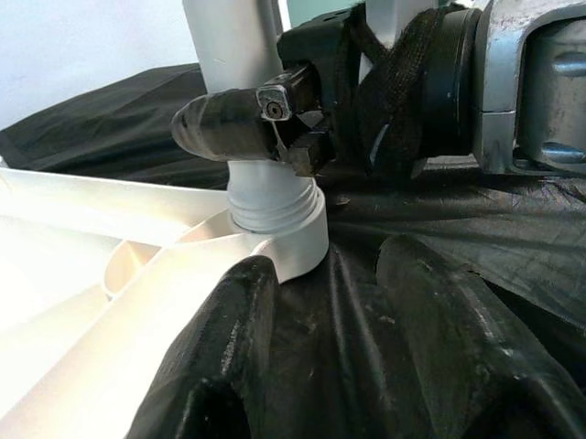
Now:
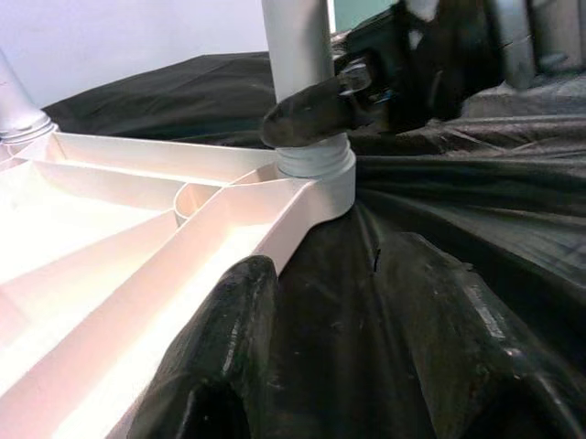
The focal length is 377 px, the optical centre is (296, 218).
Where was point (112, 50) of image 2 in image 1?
[52, 71]
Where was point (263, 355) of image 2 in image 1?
on the gripper
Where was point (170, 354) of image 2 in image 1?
on the gripper
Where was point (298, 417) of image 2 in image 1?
out of view
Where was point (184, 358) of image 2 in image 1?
on the gripper
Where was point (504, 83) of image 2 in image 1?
moved
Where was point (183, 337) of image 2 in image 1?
on the gripper
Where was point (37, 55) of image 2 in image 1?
out of view
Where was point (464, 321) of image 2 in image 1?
on the gripper
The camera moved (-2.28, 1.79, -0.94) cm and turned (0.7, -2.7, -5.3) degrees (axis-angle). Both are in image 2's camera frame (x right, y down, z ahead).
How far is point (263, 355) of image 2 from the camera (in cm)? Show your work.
In image 1: it moves with the camera, so can't triangulate
Depth: about 7.6 cm
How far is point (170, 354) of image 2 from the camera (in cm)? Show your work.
In image 1: it moves with the camera, so can't triangulate
Depth: about 6.2 cm
